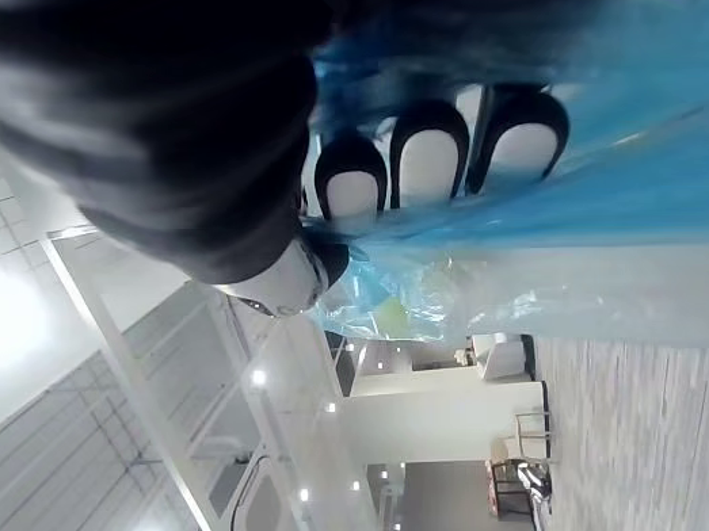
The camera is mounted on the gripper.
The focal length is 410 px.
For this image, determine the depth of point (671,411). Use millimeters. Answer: 1621 mm, roughly.
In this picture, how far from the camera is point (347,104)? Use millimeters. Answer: The depth is 89 mm.
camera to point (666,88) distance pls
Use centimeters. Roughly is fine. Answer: Somewhere near 10 cm.
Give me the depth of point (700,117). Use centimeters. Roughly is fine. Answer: That's 11 cm.
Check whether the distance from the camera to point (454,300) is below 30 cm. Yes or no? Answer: Yes
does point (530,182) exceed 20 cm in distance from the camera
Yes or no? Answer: No
